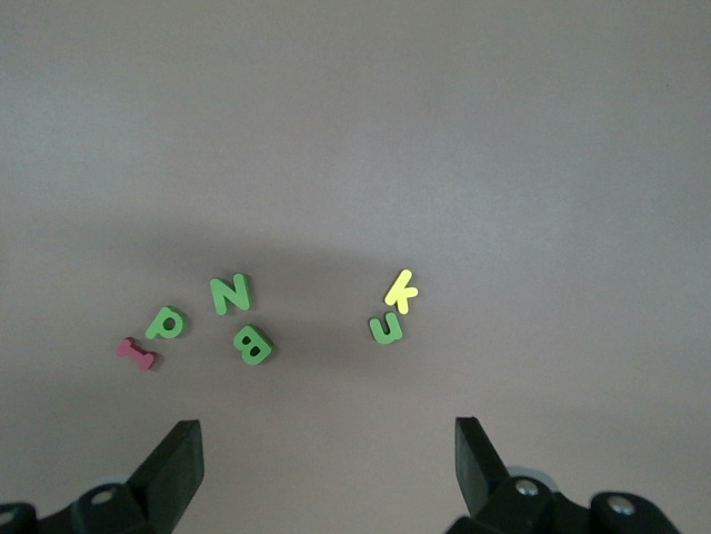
How far away does the surface at (144, 416) sit from the point where this was shot? No need to be exact. 380 mm
What's the depth of the surface at (532, 385) in this frame? No need to be exact. 368 mm
Does the surface at (503, 514) appear closer to the camera than the surface at (268, 347) in this picture? yes
What is the distance between the camera and the surface at (644, 166)? No need to be exact. 352 mm
Give the depth of the surface at (530, 88) relative to the camera. No need to be exact. 350 mm
Give me the depth of the surface at (317, 433). No need to be exact. 377 mm
